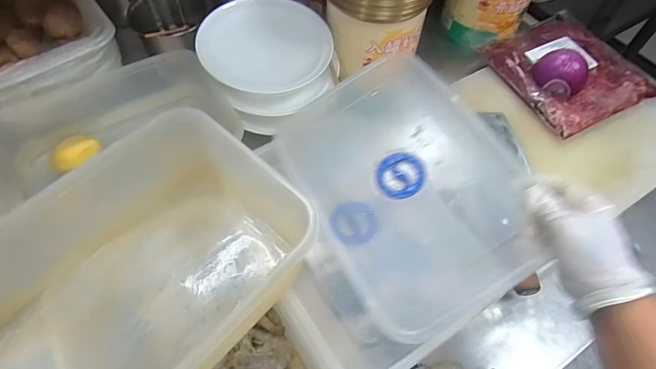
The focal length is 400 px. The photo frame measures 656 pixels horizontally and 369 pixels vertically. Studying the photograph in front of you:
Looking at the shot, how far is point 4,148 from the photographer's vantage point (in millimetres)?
534

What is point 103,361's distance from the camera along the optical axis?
379 millimetres

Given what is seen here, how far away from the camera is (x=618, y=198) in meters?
0.640

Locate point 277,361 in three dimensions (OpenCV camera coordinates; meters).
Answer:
(-0.054, 0.190, 0.426)

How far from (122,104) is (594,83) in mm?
792

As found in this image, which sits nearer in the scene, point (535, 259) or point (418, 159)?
point (535, 259)

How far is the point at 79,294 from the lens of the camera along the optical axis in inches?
16.18

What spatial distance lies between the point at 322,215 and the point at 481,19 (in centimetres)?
52.5

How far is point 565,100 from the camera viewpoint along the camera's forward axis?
67.4 centimetres

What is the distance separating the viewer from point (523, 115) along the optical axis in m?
0.661

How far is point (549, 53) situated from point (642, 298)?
0.524 meters

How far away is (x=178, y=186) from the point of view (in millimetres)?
459

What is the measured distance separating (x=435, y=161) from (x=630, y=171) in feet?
1.315

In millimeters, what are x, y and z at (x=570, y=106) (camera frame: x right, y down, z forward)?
(405, -129, 664)

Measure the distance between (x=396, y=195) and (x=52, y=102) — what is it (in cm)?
50.9

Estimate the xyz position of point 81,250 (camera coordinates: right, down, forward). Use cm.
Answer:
(-26.2, 6.9, 42.1)

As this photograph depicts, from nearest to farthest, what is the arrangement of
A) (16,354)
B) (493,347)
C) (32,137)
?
1. (16,354)
2. (493,347)
3. (32,137)

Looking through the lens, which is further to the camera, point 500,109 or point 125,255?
point 500,109

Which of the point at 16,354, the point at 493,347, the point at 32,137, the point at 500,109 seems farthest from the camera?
the point at 500,109

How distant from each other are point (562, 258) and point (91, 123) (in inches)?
25.78

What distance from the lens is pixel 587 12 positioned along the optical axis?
77.8 centimetres

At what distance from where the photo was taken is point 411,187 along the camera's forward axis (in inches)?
16.98

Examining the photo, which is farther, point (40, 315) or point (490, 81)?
point (490, 81)
